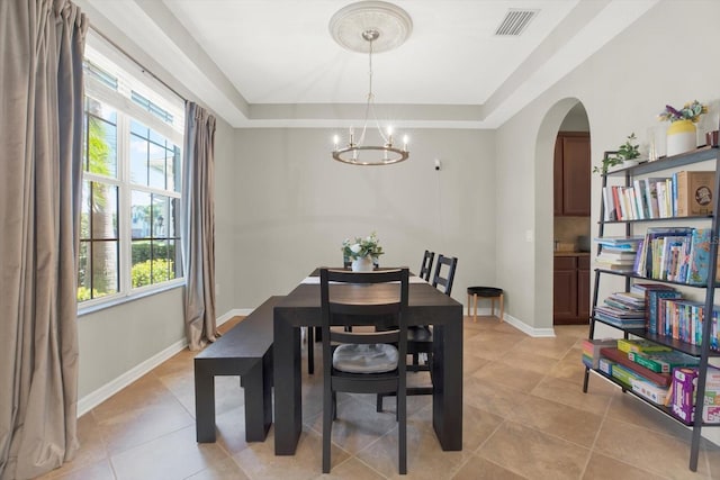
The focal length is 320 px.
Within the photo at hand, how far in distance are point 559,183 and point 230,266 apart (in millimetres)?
4462

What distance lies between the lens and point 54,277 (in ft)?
5.41

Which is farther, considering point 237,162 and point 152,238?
point 237,162

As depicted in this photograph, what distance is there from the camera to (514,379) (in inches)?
101

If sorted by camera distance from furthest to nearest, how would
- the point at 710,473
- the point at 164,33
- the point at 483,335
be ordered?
1. the point at 483,335
2. the point at 164,33
3. the point at 710,473

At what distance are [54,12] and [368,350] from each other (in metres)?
2.52

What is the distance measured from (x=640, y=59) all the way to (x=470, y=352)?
2.65m

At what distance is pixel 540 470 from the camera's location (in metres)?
1.56

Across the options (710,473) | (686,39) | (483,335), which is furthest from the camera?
(483,335)

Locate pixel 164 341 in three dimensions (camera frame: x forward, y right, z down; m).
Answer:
(2.93, -1.80, 0.93)

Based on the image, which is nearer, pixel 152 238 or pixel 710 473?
pixel 710 473

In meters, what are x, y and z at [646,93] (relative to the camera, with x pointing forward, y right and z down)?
(2.13, 1.91, -0.98)

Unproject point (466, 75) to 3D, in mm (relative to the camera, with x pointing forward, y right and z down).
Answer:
(3461, 1157, -1787)

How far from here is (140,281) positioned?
9.11 feet

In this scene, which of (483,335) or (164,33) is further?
(483,335)

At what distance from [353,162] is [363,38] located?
3.34 ft

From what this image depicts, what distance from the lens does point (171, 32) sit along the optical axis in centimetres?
246

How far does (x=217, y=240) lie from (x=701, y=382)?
4309mm

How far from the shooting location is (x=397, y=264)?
4.50 metres

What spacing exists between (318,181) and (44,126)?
3.06 metres

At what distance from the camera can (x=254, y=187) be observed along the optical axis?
4457mm

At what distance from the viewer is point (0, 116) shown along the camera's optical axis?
4.76 feet

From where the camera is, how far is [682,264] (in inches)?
65.4
